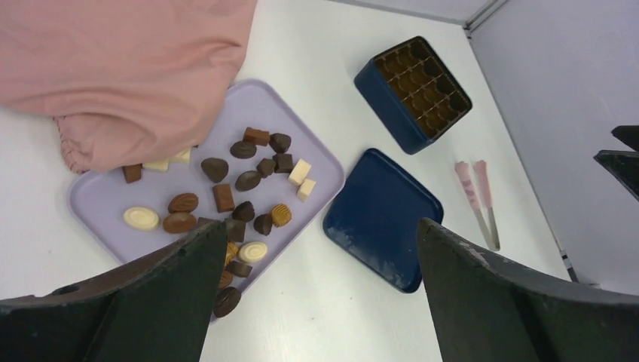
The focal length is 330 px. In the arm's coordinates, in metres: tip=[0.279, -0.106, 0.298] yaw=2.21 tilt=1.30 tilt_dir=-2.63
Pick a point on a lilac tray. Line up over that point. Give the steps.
Lilac tray: pixel (102, 196)
Going straight down, the gripper lands at: (224, 282)
Error right in the image ≈ -0.144 m
Error up in the image ≈ 0.087 m
Image right, in the arm's axes = (cos(yaw), sin(yaw)) = (cos(2.21), sin(2.21)) = (-0.597, 0.803)
Image up, in the arm's axes = (-sin(yaw), cos(yaw)) = (-0.803, -0.597)
Move = error right × image right + error up × image up = -0.144 × (-0.597, 0.803) + 0.087 × (-0.803, -0.597) = (0.016, -0.168) m
Target = tip + move = (0.279, -0.106) + (0.016, -0.168) = (0.295, -0.274) m
Length of the move = √(0.016² + (-0.168)²) = 0.169 m
Lined up before the move (within 0.02 m)? 0.169 ≥ 0.02, so no
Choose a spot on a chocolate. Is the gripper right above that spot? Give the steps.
Chocolate: pixel (214, 165)
Going straight down, the gripper lands at: (224, 282)
Error right in the image ≈ -0.030 m
Error up in the image ≈ 0.138 m
Image right, in the arm's axes = (cos(yaw), sin(yaw)) = (cos(2.21), sin(2.21)) = (-0.597, 0.803)
Image up, in the arm's axes = (-sin(yaw), cos(yaw)) = (-0.803, -0.597)
Move = error right × image right + error up × image up = -0.030 × (-0.597, 0.803) + 0.138 × (-0.803, -0.597) = (-0.093, -0.106) m
Target = tip + move = (0.279, -0.106) + (-0.093, -0.106) = (0.186, -0.212) m
Length of the move = √((-0.093)² + (-0.106)²) = 0.141 m
Lined up (within 0.02 m)? 0.141 ≥ 0.02, so no
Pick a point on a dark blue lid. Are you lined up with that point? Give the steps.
Dark blue lid: pixel (382, 203)
Going straight down, the gripper lands at: (224, 282)
Error right in the image ≈ 0.240 m
Error up in the image ≈ 0.135 m
Image right, in the arm's axes = (cos(yaw), sin(yaw)) = (cos(2.21), sin(2.21)) = (-0.597, 0.803)
Image up, in the arm's axes = (-sin(yaw), cos(yaw)) = (-0.803, -0.597)
Move = error right × image right + error up × image up = 0.240 × (-0.597, 0.803) + 0.135 × (-0.803, -0.597) = (-0.252, 0.112) m
Target = tip + move = (0.279, -0.106) + (-0.252, 0.112) = (0.027, 0.006) m
Length of the move = √((-0.252)² + 0.112²) = 0.276 m
Lined up (within 0.02 m)? 0.276 ≥ 0.02, so no
